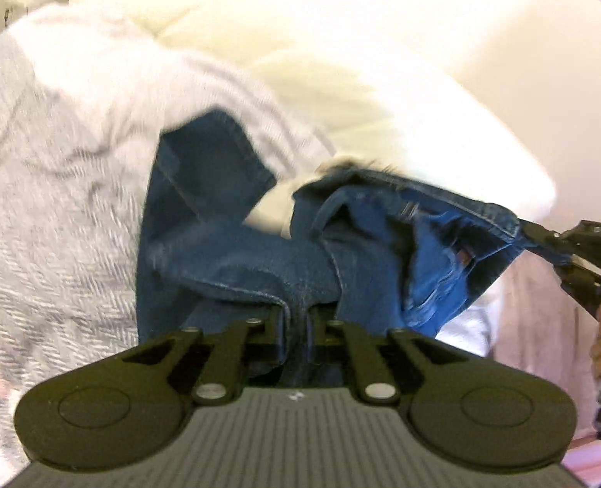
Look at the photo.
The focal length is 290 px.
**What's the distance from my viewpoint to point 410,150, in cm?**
Depth: 42.6 centimeters.

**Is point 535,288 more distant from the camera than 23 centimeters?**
yes

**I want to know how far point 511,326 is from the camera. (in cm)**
The depth is 40.4 centimeters.

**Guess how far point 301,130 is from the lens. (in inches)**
Depth: 16.3 inches.

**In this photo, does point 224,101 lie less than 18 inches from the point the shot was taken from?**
yes

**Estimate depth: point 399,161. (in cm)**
I'd say 43.5 centimeters.

